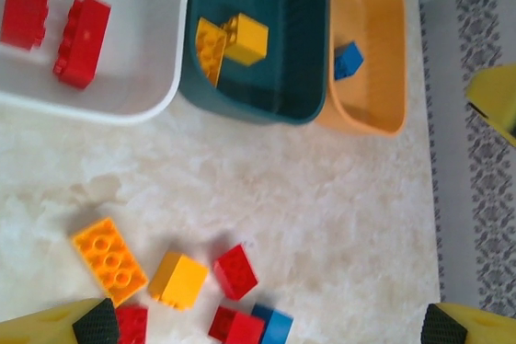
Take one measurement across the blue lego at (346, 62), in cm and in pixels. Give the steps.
Physical size ~ 4.1 cm
Endpoints: (341, 47), (351, 75)
Apparent size = sqrt((351 - 341)**2 + (75 - 47)**2) = 30 px
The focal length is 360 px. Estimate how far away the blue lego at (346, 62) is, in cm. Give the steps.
Depth = focal length * physical size / apparent size = 360 * 4.1 / 30 = 49.2 cm
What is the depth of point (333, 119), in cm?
43.6
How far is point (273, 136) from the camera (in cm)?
42.9
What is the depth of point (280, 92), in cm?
42.9
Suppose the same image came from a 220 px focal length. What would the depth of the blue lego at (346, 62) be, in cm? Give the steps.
Depth = focal length * physical size / apparent size = 220 * 4.1 / 30 = 30.1 cm
